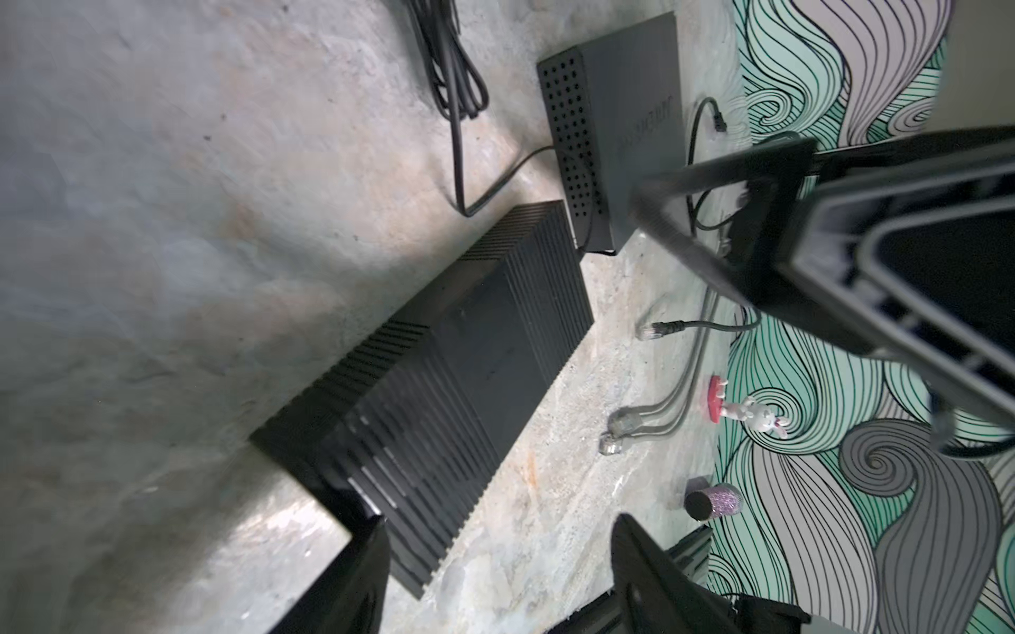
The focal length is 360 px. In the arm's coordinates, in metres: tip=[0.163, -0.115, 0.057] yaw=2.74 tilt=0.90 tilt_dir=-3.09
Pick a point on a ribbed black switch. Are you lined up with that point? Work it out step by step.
Ribbed black switch: pixel (467, 357)
Spot straight below the gripper: (432, 492)
Error right in the image ≈ 0.018 m
Error up in the image ≈ 0.038 m
Image right, in the arm's axes = (cos(yaw), sin(yaw)) = (cos(2.74), sin(2.74)) = (-0.920, 0.391)
Image up, in the arm's axes = (-sin(yaw), cos(yaw)) = (-0.391, -0.920)
Move = error right × image right + error up × image up = 0.018 × (-0.920, 0.391) + 0.038 × (-0.391, -0.920) = (-0.031, -0.028) m
New position = tip + move = (0.163, -0.115) + (-0.031, -0.028) = (0.132, -0.143) m
Length of the move = √((-0.031)² + (-0.028)²) = 0.042 m
Lined up (within 0.02 m)? 0.042 ≥ 0.02, so no
